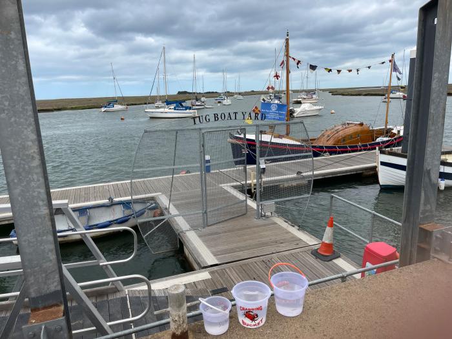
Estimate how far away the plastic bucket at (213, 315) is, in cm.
284.8
